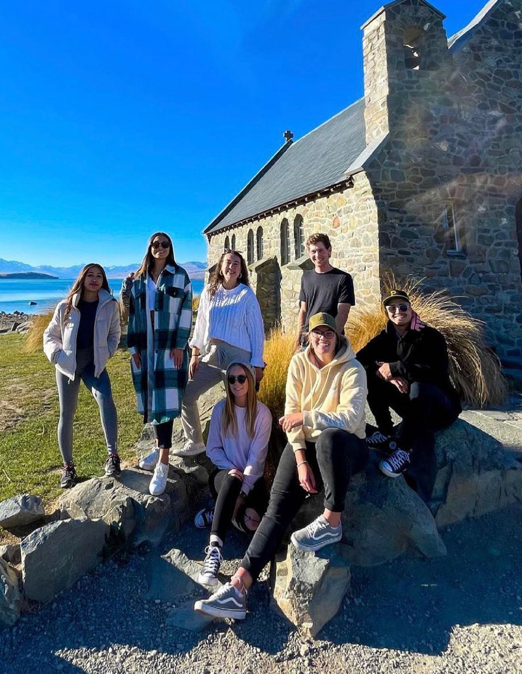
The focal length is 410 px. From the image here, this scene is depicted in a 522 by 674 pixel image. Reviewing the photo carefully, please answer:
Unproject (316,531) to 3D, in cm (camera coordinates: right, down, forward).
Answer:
(37, 131, 274)

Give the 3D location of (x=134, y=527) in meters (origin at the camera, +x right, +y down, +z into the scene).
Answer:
(-1.01, 1.53, 3.26)

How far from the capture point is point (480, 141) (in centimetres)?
948

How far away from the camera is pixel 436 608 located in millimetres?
2723

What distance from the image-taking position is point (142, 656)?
7.80 feet

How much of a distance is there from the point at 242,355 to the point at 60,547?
77.6 inches

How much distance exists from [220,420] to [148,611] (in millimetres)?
1391

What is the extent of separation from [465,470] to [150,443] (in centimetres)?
303

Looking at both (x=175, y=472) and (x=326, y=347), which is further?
(x=175, y=472)

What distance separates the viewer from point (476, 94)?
9398mm

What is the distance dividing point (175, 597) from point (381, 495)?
1691 millimetres

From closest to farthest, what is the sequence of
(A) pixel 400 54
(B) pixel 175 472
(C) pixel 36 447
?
(B) pixel 175 472 → (C) pixel 36 447 → (A) pixel 400 54

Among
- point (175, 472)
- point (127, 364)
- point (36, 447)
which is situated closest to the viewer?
point (175, 472)

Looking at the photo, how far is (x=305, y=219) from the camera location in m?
12.0

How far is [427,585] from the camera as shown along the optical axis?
2.91 metres

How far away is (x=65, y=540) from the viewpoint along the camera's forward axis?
9.37 ft

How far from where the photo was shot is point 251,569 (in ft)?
8.59

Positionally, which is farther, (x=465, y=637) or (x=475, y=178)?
(x=475, y=178)

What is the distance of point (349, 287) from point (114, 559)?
10.5ft

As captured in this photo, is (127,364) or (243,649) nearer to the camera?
(243,649)

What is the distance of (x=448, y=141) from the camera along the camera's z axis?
9227 millimetres

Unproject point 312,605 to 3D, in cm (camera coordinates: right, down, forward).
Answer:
(32, 167, 253)

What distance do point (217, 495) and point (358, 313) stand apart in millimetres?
5050
